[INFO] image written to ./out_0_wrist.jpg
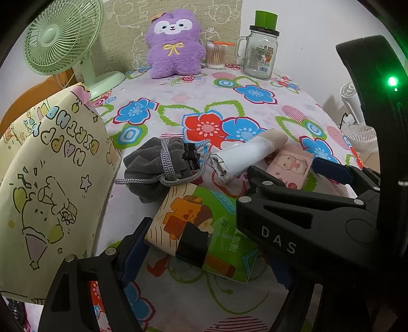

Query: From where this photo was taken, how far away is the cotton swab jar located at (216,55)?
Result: Close to 31.2 centimeters.
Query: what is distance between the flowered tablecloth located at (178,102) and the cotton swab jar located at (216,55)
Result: Around 22.3 centimeters.
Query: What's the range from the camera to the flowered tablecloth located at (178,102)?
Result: It's 22.7 centimeters away.
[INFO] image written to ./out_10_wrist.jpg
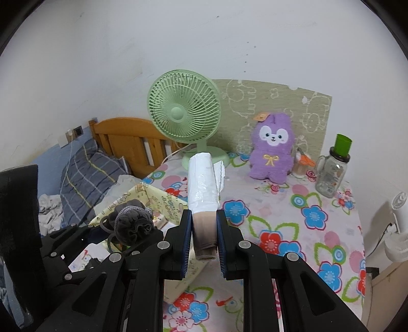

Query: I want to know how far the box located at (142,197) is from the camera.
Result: 33.4 centimeters or so.
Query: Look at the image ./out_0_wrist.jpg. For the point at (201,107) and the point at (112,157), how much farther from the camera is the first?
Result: Around 8.1 centimeters, I think.
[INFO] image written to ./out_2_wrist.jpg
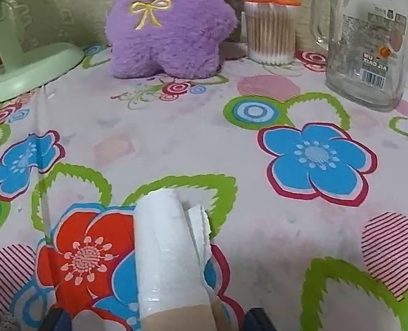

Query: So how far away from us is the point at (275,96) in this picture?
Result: About 26.6 centimeters from the camera.
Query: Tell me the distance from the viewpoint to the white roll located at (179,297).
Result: 10.9 centimeters from the camera.
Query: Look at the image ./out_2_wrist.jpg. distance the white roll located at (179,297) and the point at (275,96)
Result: Looks like 20.6 centimeters.
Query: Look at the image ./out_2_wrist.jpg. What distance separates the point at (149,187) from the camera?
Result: Maybe 18.3 centimeters.
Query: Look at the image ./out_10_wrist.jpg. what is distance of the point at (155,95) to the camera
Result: Around 36.9 centimeters.
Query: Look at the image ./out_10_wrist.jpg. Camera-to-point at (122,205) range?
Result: 15.6 centimeters or so.
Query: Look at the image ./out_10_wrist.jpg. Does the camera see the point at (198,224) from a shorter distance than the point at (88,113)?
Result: Yes
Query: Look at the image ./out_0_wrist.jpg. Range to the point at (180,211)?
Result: Around 9.9 centimeters.
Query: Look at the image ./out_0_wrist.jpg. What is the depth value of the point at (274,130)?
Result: About 16.0 centimeters.
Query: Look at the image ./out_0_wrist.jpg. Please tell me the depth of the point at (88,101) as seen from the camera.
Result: It's 8.5 centimeters away.
